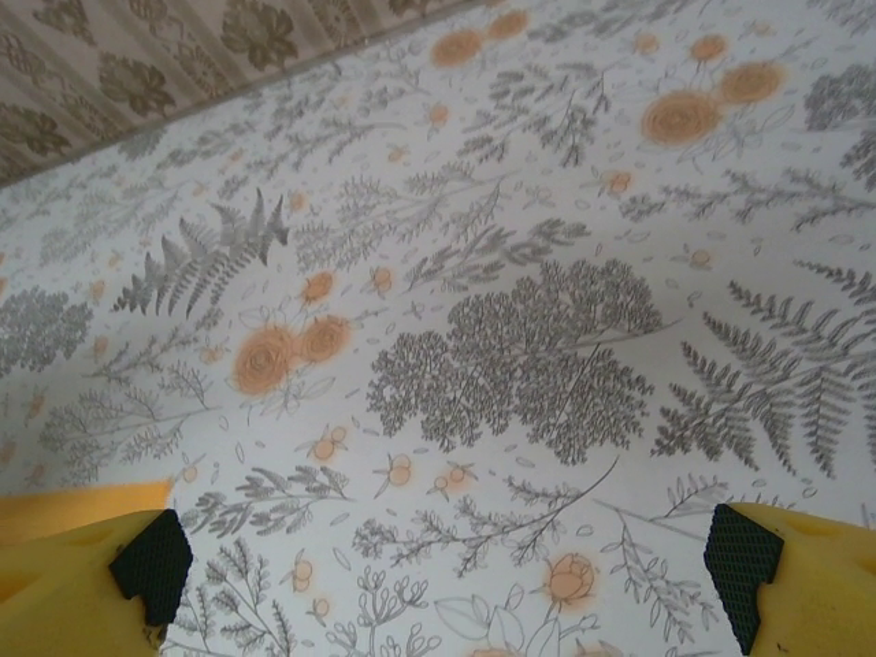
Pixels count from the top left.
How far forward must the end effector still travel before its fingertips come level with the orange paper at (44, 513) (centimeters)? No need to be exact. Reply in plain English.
Close to 19 cm.
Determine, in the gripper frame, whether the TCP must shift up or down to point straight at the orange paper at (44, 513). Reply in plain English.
You'd move down.
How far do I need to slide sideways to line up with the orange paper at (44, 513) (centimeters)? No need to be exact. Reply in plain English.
Best guess: 25 cm left.
